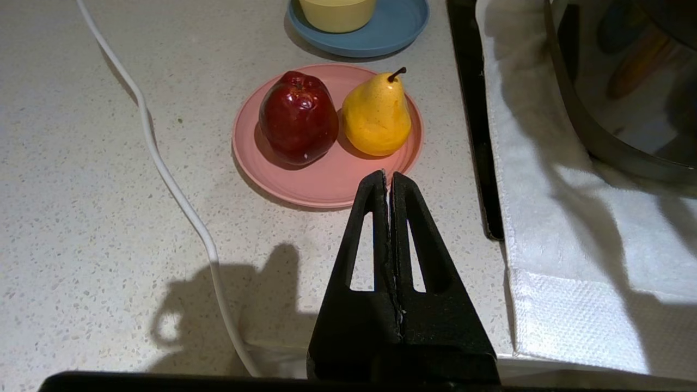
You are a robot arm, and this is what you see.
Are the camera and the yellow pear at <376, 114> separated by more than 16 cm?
Yes
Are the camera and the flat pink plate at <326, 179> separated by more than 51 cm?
No
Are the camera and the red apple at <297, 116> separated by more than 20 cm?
Yes
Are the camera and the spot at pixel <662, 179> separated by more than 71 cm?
No
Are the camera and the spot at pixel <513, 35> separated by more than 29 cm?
Yes
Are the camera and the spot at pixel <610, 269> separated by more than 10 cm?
Yes
